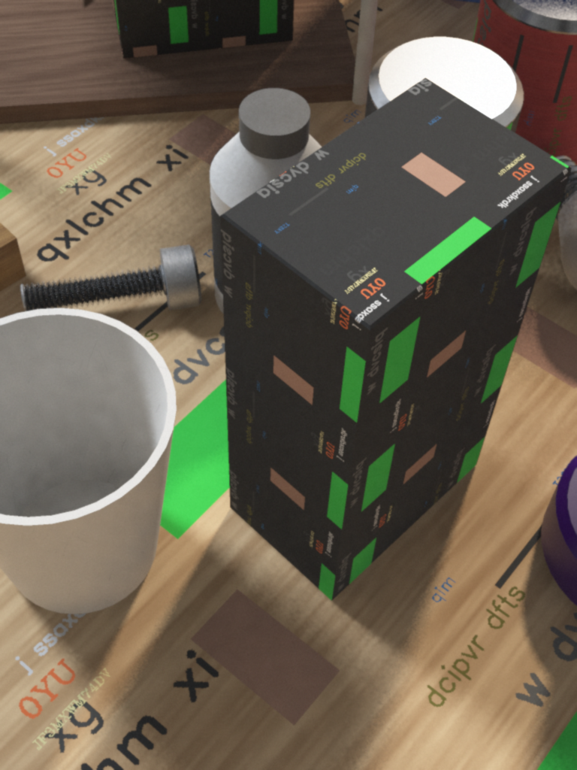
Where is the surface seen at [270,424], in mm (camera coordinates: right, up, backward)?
(-6, -14, -388)

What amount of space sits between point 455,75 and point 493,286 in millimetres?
142

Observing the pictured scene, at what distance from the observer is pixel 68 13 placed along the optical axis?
2.148 ft

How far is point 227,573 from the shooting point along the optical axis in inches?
17.86

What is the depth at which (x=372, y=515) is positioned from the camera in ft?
1.36

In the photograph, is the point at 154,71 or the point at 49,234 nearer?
the point at 49,234

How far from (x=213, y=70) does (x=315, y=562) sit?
1.060 feet

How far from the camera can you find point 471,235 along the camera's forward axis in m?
0.32

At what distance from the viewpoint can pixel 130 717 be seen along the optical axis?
0.42 m

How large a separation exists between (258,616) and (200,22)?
35.4 centimetres

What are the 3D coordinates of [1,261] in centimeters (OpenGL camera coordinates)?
(-14.0, 6.0, -52.7)

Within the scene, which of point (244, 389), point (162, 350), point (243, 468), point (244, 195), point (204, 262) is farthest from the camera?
point (204, 262)

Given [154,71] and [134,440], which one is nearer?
[134,440]

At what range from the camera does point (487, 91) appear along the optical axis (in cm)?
45.3

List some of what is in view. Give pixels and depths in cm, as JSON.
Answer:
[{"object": "cup", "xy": [78, 454], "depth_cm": 46.1}]

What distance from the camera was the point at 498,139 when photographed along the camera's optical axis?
348mm

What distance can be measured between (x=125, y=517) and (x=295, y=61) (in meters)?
0.35

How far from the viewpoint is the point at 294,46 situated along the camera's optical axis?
2.105ft
